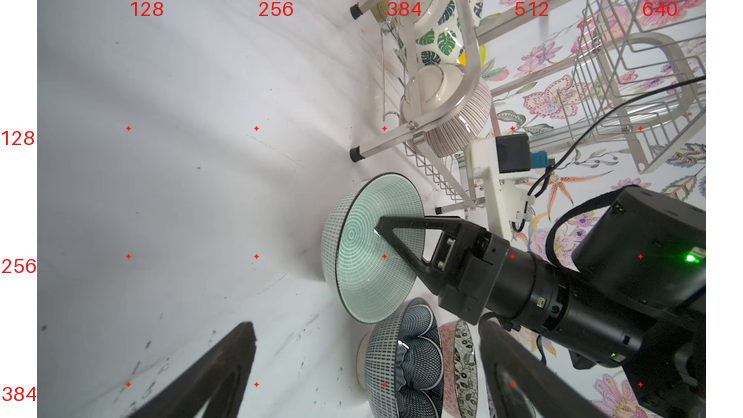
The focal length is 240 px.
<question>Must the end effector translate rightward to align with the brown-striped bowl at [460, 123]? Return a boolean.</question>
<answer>True</answer>
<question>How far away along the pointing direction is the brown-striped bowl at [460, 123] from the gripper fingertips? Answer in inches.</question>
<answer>Roughly 8.1 inches</answer>
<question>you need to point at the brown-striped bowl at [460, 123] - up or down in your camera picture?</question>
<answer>Up</answer>
